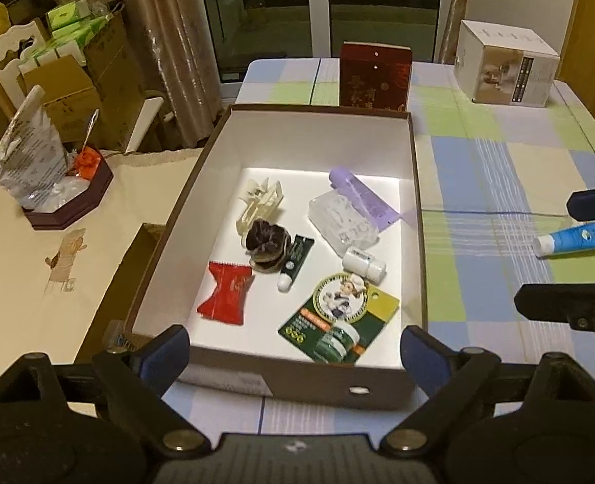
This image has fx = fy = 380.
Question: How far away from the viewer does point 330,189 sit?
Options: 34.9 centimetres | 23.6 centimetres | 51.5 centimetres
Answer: 51.5 centimetres

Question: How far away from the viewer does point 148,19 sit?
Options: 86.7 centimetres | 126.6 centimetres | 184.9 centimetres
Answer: 126.6 centimetres

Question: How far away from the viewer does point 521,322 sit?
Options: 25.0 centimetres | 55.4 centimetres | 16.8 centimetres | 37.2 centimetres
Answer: 37.2 centimetres

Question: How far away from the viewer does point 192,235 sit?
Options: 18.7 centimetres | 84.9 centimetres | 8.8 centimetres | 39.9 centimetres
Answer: 39.9 centimetres

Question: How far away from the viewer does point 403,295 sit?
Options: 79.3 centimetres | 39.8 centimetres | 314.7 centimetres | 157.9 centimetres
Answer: 39.8 centimetres

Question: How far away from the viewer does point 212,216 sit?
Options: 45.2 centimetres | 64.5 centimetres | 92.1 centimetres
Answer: 45.2 centimetres

